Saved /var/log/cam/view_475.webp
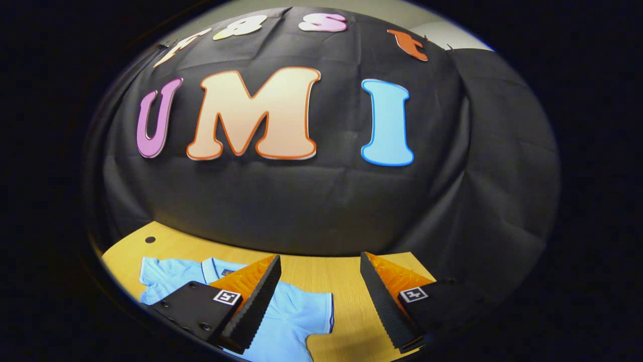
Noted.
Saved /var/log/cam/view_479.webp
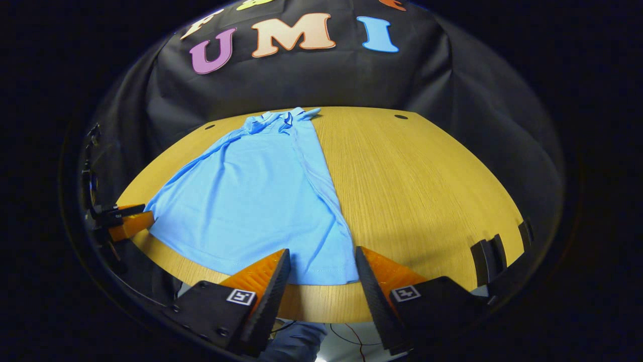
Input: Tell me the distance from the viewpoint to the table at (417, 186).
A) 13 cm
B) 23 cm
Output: B
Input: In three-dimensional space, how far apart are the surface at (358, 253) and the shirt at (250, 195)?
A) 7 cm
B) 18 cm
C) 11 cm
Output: B
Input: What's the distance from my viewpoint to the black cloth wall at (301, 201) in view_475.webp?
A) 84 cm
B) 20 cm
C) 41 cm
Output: C
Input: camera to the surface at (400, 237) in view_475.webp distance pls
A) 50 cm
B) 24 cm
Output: A
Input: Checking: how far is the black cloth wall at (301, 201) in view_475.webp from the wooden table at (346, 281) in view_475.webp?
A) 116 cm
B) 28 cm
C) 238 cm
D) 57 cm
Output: B
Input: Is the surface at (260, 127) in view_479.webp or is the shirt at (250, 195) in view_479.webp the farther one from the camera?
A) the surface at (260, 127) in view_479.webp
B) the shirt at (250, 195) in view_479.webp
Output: A
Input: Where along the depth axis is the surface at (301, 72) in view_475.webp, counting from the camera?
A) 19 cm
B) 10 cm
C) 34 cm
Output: C
